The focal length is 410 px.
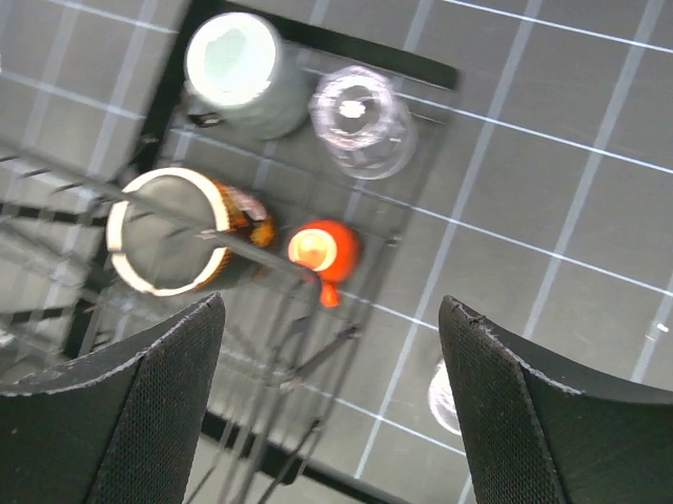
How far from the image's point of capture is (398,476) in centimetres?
42.2

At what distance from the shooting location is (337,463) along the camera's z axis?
434 mm

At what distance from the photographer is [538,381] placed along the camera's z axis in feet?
0.250

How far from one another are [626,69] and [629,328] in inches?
9.71

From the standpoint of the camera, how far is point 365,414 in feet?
1.409

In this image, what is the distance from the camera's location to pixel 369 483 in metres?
0.427

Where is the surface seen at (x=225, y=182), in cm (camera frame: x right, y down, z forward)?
(-12.7, -7.8, 46.3)

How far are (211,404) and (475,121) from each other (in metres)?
0.418

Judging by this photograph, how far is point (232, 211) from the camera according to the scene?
330 millimetres

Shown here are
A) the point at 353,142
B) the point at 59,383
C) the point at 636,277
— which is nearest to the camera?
the point at 59,383

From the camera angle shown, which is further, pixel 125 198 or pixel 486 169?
pixel 486 169

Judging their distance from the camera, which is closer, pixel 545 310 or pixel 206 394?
pixel 206 394

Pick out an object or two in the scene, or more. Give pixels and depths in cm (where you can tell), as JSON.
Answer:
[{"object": "orange cup", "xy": [321, 251], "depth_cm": 35.6}, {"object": "mug", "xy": [174, 232]}, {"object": "loose clear cup", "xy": [447, 399]}]

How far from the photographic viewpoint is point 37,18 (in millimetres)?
516

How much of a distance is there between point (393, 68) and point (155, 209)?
1.003 ft

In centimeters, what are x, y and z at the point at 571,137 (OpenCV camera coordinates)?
(22.7, -11.2, 39.7)

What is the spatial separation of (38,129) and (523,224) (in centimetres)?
58.3

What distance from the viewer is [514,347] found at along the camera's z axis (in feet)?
0.316
